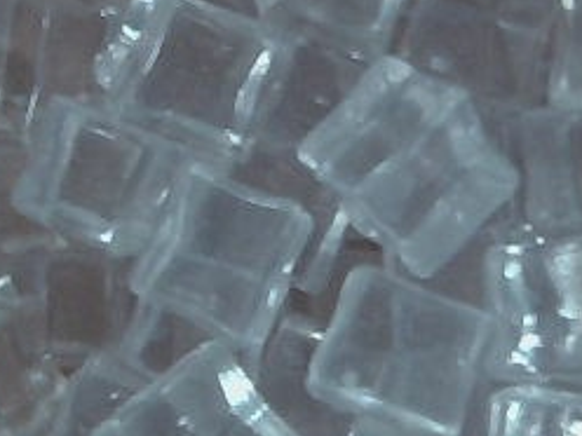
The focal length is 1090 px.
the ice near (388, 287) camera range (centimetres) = 16
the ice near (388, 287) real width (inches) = 1
